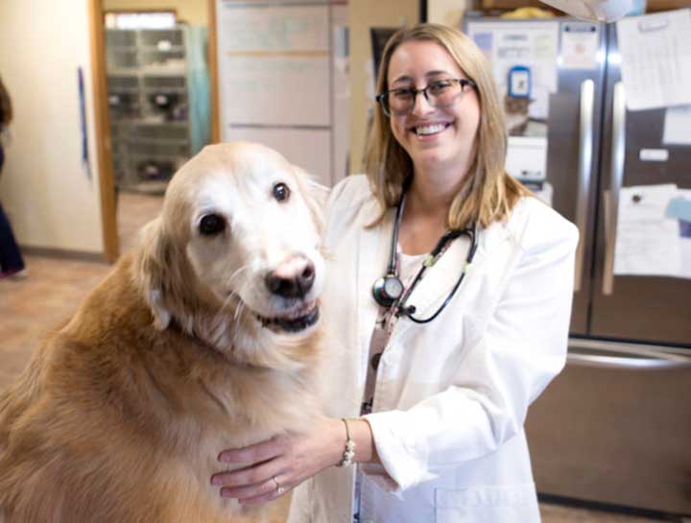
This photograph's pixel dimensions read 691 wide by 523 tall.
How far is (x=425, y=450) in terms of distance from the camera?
1.18 m

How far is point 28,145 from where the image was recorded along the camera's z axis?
5.84 meters

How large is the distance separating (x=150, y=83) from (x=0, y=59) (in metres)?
3.18

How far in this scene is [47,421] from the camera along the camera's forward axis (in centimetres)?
95

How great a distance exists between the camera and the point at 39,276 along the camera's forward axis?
5.45 m

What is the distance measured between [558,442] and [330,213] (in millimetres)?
1598

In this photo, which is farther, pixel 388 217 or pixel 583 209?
pixel 583 209

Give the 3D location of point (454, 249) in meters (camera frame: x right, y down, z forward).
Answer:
(0.22, -0.02, 1.35)

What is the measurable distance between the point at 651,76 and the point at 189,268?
186 cm

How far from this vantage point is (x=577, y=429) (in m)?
2.58

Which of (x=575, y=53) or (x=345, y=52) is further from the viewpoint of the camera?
(x=345, y=52)

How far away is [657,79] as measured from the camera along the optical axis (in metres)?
2.28

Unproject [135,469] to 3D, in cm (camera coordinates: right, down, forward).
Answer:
(-30, 29, 96)

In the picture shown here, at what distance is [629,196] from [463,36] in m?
1.26

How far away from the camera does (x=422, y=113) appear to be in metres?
1.34

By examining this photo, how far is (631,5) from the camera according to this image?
1.03 metres

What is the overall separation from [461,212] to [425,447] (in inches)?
18.3

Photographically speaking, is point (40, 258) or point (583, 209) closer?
point (583, 209)

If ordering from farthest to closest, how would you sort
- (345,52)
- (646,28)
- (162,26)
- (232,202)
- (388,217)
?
(162,26), (345,52), (646,28), (388,217), (232,202)

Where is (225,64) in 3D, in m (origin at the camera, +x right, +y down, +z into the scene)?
(-1.00, -1.64, 5.69)

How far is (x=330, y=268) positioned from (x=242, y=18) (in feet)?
15.5

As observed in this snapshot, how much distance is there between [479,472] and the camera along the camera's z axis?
4.42 ft

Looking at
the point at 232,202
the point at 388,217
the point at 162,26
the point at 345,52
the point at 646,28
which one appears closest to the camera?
the point at 232,202
